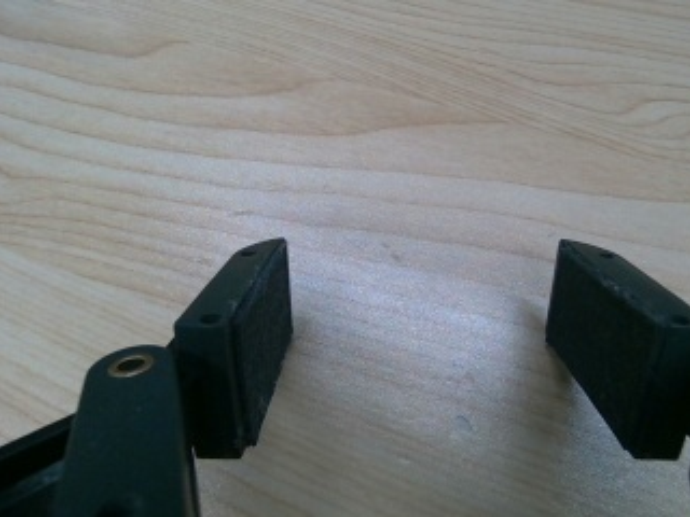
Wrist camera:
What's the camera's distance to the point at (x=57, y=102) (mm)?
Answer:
About 151 mm.
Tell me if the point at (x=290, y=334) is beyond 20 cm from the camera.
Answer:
No
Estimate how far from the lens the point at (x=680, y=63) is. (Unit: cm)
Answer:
Depth: 14.6 cm.
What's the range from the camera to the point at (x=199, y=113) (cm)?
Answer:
About 14.5 cm.
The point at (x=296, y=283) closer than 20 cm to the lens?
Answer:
Yes
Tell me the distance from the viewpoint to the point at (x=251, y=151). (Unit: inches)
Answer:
It's 5.4 in away.
